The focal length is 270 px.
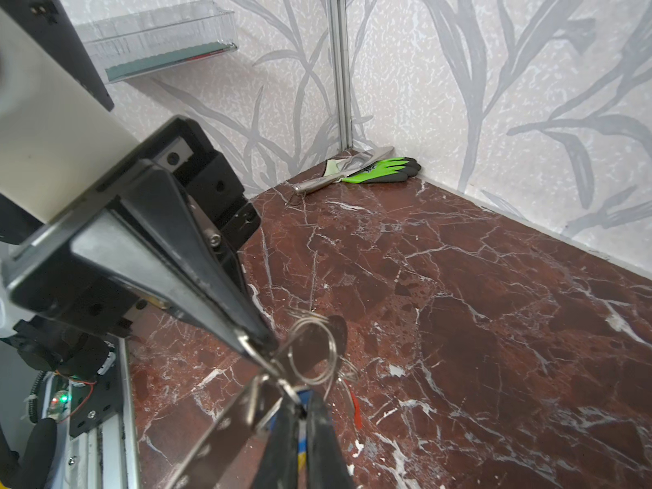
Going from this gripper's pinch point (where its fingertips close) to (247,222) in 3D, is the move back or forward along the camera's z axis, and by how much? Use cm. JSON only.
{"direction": "forward", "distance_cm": 6.6}

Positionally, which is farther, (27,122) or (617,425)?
(617,425)

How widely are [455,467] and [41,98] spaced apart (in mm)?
418

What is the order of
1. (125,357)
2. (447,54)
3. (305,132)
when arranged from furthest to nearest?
(305,132) → (447,54) → (125,357)

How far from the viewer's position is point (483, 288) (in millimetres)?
460

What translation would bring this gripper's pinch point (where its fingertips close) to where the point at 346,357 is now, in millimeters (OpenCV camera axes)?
(38, 102, 306)

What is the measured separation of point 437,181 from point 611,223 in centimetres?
30.1

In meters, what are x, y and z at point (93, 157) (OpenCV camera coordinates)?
(-0.098, -0.035, 0.107)

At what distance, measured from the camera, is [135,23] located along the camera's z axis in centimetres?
48.0

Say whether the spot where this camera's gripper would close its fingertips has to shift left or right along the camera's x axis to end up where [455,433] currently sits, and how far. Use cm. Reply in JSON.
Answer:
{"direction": "right", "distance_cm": 15.6}

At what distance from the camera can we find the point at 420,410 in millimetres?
346

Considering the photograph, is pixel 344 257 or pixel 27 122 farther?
pixel 344 257

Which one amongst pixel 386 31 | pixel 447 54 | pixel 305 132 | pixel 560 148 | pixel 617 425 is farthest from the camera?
pixel 305 132

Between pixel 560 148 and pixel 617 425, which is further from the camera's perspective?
pixel 560 148

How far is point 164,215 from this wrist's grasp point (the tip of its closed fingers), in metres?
0.080

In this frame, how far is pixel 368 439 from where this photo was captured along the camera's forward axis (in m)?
0.329

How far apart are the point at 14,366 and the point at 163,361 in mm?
297

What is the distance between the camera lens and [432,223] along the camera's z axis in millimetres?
580

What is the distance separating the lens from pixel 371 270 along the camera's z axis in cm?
51.0

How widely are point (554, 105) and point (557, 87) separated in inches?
0.94

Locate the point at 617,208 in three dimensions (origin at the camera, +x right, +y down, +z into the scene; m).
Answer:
(0.443, -0.051, 0.470)

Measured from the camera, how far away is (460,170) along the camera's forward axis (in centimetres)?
64.8

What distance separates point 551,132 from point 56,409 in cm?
88.1

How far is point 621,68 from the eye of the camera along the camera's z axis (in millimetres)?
403

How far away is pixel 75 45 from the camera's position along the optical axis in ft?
0.441

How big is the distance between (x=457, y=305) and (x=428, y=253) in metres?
0.110

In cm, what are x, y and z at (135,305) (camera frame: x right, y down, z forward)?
(-10.3, 3.1, 13.9)
